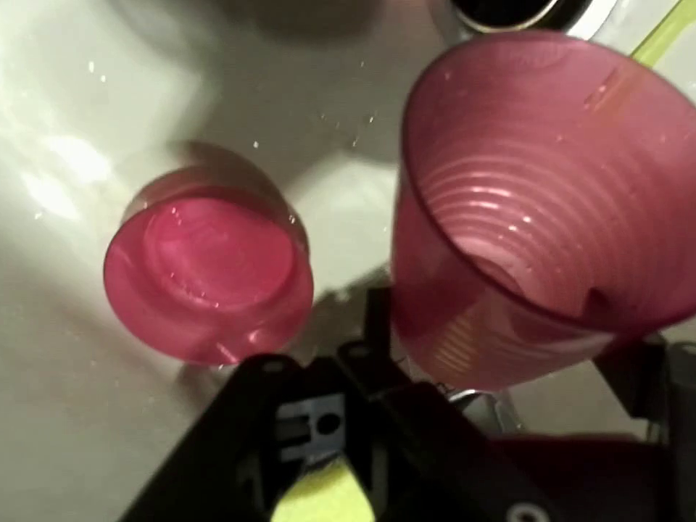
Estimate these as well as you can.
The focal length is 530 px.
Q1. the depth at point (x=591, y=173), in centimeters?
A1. Roughly 14.0 centimeters from the viewpoint.

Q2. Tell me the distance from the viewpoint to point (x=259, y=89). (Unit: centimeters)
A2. Depth: 31.2 centimeters.

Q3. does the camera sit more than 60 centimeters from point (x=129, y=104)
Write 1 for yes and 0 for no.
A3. 0

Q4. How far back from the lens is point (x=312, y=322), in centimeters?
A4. Roughly 38.8 centimeters.

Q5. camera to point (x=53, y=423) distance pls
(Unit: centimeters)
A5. It's 30.2 centimeters away.

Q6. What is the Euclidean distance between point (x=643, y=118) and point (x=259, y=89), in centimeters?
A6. Estimated: 23.4 centimeters.

